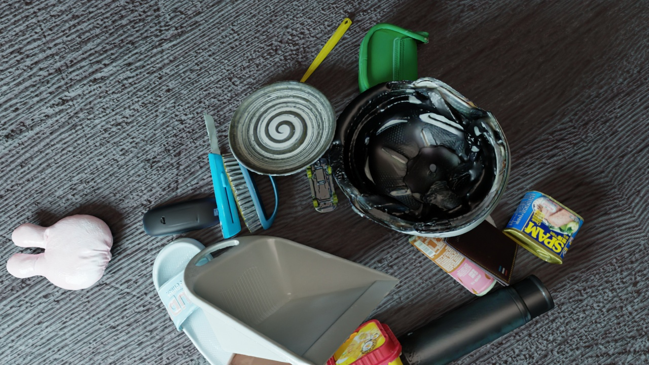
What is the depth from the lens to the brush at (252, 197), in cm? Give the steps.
Edges: (229, 153), (256, 230)
Physical size across the line of sight: about 13.5 cm
Apparent size = sqrt((256 - 229)^2 + (230 - 153)^2) = 82 px
Focal length: about 470 px
Depth = focal length * physical size / apparent size = 470 * 13.5 / 82 = 77.4 cm
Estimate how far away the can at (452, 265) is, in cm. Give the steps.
Edges: (414, 235), (487, 293)
Physical size across the line of sight: about 15.3 cm
Apparent size = sqrt((487 - 414)^2 + (293 - 235)^2) = 93 px
Depth = focal length * physical size / apparent size = 470 * 15.3 / 93 = 77.3 cm
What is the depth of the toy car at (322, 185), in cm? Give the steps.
Edges: (317, 160), (328, 212)
Physical size across the line of sight: about 8.8 cm
Apparent size = sqrt((328 - 317)^2 + (212 - 160)^2) = 53 px
Depth = focal length * physical size / apparent size = 470 * 8.8 / 53 = 78.0 cm
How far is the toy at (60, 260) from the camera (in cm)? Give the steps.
Edges: (7, 260), (110, 260)
Physical size across the line of sight: about 16.6 cm
Apparent size = 110 - 7 = 103 px
Depth = focal length * physical size / apparent size = 470 * 16.6 / 103 = 75.7 cm
